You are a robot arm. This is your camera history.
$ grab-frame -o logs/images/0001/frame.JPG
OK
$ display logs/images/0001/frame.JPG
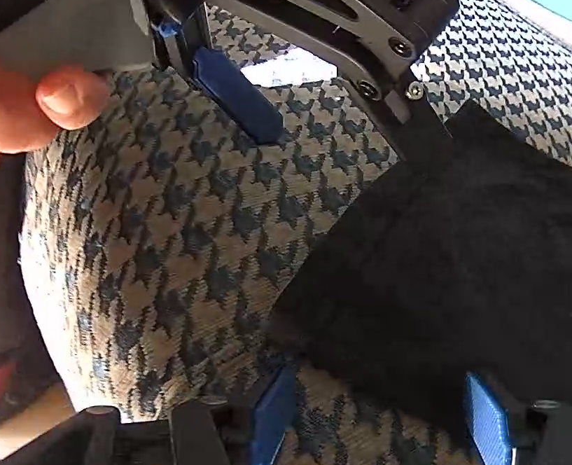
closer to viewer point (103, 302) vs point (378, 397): point (378, 397)
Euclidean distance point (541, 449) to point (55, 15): 15.7 centimeters
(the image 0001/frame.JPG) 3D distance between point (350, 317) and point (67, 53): 12.9 centimeters
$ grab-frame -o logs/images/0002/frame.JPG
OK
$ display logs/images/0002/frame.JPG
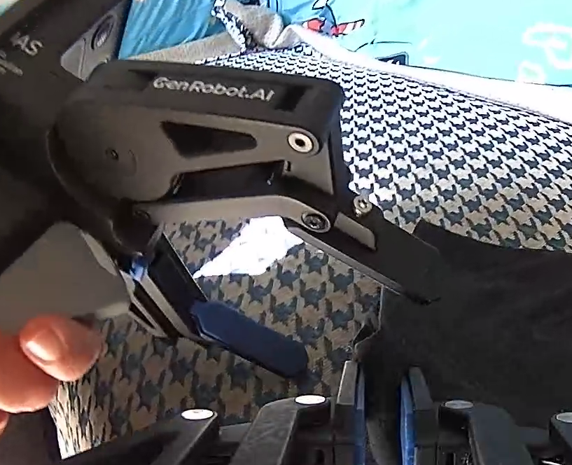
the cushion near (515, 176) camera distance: 39.7 centimeters
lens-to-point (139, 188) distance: 14.6 centimeters
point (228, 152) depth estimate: 12.7 centimeters
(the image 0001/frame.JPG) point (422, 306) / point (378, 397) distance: 4.5 centimeters
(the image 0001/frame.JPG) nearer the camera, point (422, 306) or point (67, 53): point (67, 53)
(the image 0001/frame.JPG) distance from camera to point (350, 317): 18.4 centimeters
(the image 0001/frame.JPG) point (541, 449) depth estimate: 7.0 centimeters
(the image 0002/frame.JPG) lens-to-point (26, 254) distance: 14.7 centimeters
